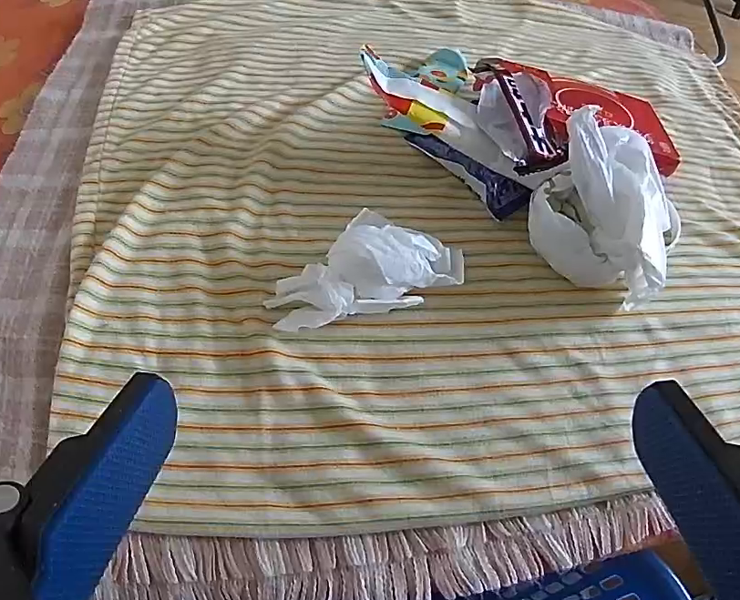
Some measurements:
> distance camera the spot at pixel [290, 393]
Approximately 25.6 centimetres
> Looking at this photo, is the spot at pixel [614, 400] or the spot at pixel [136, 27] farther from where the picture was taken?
The spot at pixel [136, 27]
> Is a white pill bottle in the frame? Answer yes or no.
No
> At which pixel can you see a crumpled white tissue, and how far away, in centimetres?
[370, 269], 26.1 centimetres
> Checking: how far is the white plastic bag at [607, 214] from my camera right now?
Approximately 26.9 centimetres
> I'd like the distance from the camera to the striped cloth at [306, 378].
Approximately 25.9 centimetres
